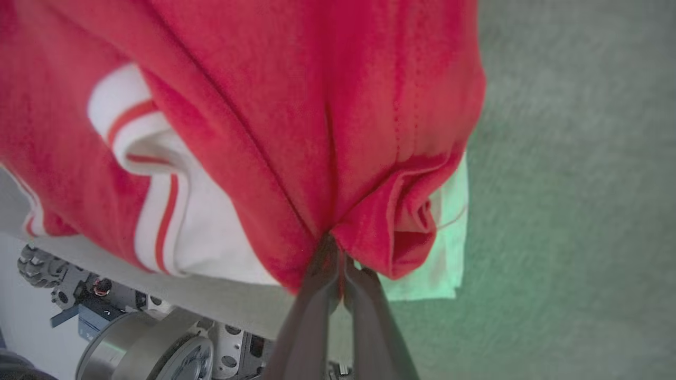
What's the camera's distance to the spot at pixel (x=522, y=38)? Measure in inches.

2.6

What's the distance from my viewpoint to the spot at pixel (x=518, y=101)? Measure in inches.

2.9

Could you tell me how far apart the spot at pixel (x=518, y=101) and the spot at pixel (x=522, y=38) really are? Measure in inches.

0.6

